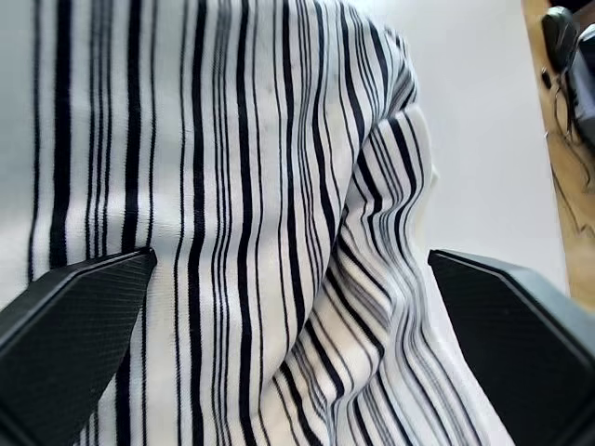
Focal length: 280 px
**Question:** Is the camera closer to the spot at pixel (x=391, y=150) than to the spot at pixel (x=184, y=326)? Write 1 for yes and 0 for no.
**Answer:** 0

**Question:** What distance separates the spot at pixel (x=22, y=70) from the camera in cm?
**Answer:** 7.5 cm.

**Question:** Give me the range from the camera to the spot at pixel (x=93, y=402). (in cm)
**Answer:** 7.0 cm.

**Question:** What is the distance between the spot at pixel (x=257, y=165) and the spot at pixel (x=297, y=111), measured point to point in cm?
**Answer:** 3.3 cm.

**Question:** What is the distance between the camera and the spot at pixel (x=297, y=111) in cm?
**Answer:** 12.2 cm.

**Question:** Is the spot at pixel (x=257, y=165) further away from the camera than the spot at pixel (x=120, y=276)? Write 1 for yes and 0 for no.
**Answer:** 1

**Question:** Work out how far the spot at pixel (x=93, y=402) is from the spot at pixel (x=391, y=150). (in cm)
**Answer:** 15.0 cm.

